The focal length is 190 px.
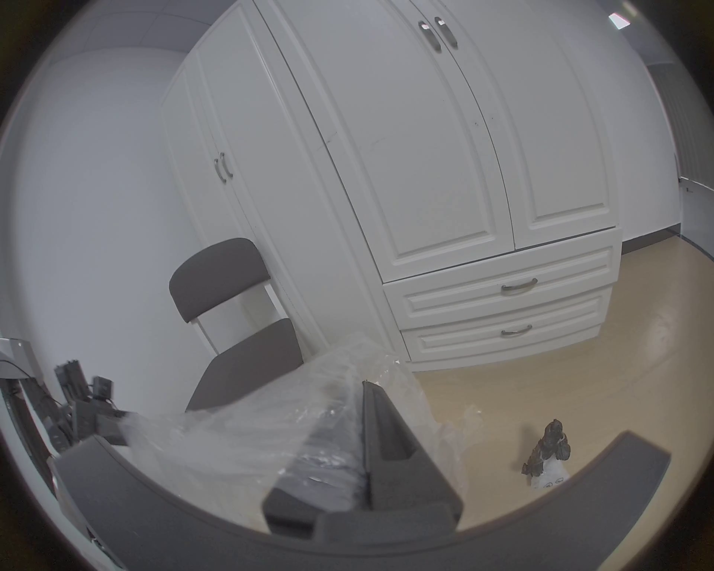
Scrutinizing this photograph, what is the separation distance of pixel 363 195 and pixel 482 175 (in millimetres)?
308

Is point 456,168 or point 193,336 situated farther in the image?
point 193,336

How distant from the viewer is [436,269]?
525 mm

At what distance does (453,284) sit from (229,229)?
86.0 cm

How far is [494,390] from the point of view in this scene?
0.531m

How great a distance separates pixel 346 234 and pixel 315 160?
0.759ft

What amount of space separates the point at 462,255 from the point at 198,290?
874 millimetres

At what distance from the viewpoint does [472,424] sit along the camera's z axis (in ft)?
1.539

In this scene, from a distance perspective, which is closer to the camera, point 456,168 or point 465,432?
point 456,168

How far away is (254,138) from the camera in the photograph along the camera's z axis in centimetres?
48.5

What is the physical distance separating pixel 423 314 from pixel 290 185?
58.2 cm

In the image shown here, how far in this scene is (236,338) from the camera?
42.28 inches

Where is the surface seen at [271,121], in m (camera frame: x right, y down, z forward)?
(-0.259, -0.502, 0.445)

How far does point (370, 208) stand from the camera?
50.3 centimetres

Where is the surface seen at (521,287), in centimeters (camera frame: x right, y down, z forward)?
(45.2, 0.6, 43.0)

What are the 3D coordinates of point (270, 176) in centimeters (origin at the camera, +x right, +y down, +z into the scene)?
(-27.8, -35.3, 53.7)

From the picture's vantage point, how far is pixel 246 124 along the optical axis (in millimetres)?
465

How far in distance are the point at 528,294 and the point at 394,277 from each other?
0.412 metres

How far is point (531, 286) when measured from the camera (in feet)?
1.421

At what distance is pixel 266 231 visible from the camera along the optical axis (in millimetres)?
642

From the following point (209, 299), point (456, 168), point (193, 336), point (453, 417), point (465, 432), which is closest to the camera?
point (456, 168)

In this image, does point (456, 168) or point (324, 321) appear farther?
point (324, 321)

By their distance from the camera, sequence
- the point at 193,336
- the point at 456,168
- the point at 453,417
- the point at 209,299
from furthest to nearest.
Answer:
the point at 193,336
the point at 209,299
the point at 453,417
the point at 456,168
